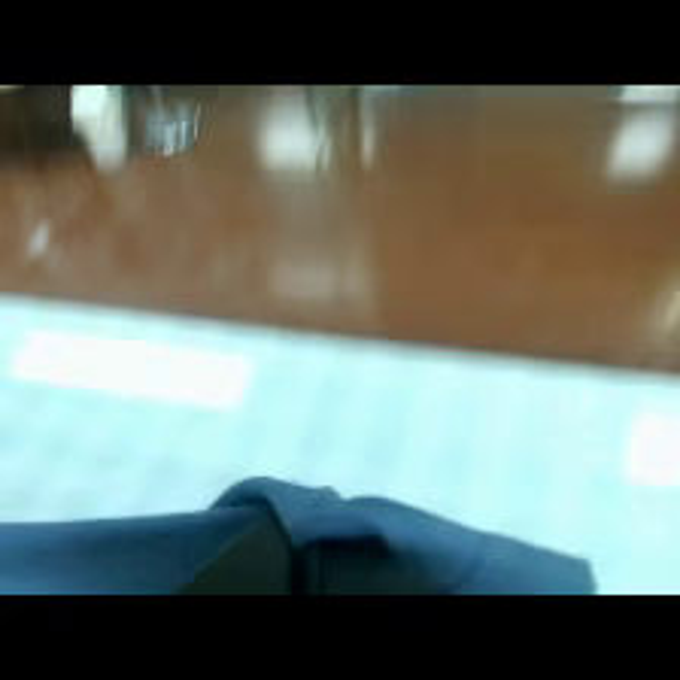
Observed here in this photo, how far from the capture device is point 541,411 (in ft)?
2.544

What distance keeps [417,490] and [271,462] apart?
0.167m

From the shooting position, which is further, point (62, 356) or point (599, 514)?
point (62, 356)

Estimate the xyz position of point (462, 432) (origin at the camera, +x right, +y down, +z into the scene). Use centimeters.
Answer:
(18.6, 6.1, 77.3)

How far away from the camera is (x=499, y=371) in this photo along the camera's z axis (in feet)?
2.698

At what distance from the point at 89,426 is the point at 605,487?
1.964ft

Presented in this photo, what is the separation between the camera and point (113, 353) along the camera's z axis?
950 mm

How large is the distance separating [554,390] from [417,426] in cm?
16.1

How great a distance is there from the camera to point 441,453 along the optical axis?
2.495ft

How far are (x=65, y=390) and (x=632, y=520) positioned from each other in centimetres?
68.8

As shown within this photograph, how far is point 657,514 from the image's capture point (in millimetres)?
676

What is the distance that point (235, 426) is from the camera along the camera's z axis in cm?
83.5

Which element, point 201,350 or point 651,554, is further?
point 201,350

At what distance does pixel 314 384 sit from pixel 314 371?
0.020 metres

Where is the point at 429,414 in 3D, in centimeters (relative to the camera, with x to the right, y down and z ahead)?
(15.4, 4.2, 79.8)

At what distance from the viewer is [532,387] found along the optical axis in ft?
2.625

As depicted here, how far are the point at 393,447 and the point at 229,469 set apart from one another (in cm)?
18.8

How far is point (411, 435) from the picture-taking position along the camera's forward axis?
0.782 metres

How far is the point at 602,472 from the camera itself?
715mm

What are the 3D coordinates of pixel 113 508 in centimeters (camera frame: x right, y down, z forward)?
(-20.6, 14.9, 79.0)
